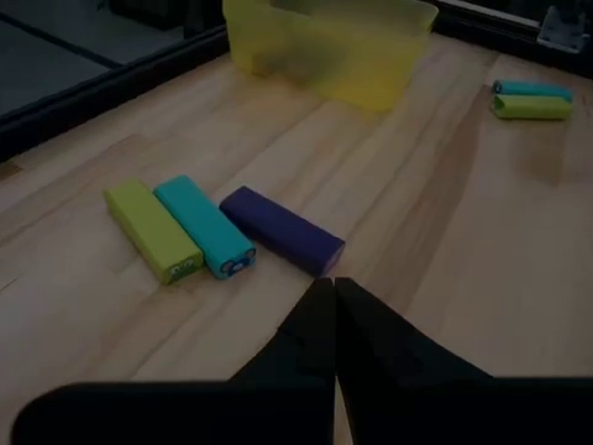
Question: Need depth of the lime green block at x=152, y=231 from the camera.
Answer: Its depth is about 22.1 centimetres.

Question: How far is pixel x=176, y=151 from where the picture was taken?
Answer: Depth: 29.8 centimetres.

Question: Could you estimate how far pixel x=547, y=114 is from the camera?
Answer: Close to 38.5 centimetres.

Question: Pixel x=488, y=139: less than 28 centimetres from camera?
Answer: No.

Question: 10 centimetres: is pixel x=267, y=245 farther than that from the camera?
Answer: Yes.

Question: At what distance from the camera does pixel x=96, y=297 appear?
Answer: Pixel x=96, y=297 sits about 20.4 centimetres away.

